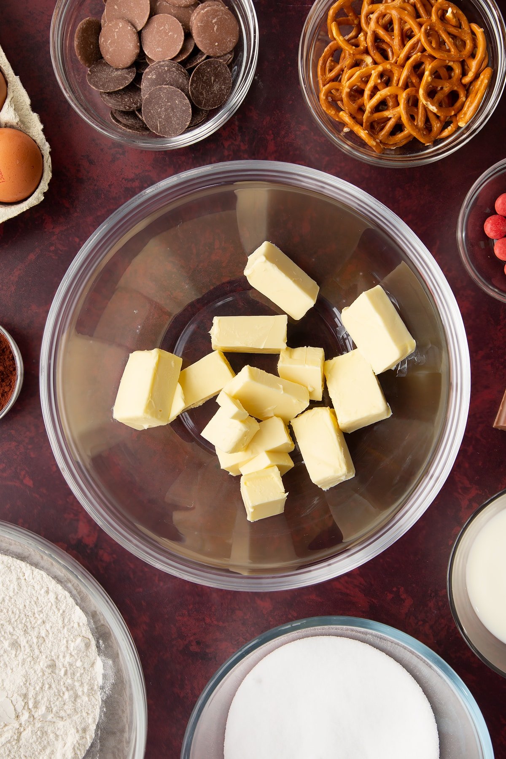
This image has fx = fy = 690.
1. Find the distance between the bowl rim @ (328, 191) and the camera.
40.1 centimeters
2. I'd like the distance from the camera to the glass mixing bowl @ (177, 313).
42.9 centimeters
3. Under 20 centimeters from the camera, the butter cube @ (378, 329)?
no
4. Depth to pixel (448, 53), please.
37.9 centimeters
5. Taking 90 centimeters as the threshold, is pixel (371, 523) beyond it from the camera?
no
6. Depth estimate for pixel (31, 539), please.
41.2 centimeters
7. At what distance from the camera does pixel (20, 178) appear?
39.9 centimeters
